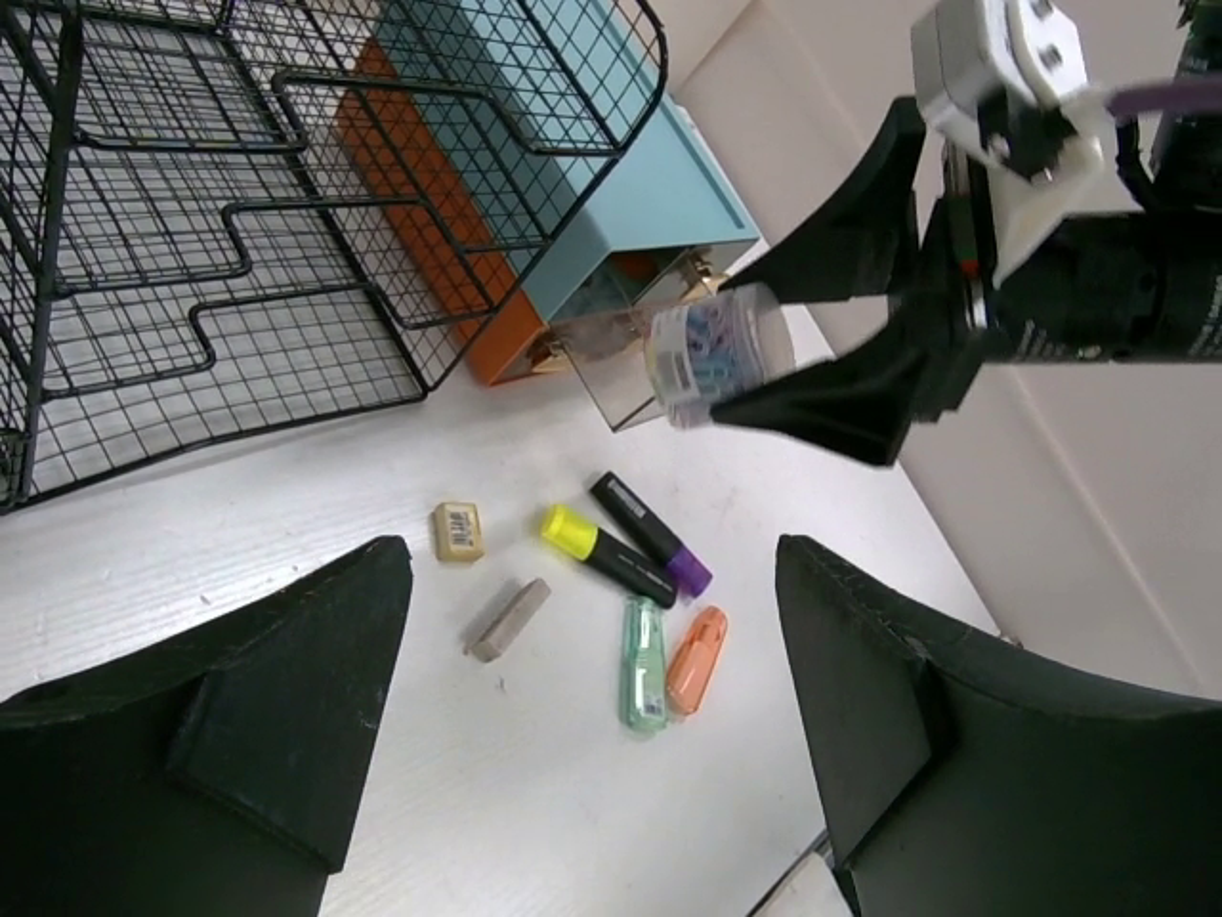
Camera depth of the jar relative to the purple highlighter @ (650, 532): closer.
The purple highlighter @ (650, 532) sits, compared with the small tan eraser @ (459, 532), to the right in the photo.
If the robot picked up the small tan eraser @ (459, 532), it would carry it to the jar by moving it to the right in the frame.
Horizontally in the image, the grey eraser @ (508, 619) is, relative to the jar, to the left.
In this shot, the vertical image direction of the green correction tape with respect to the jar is down.
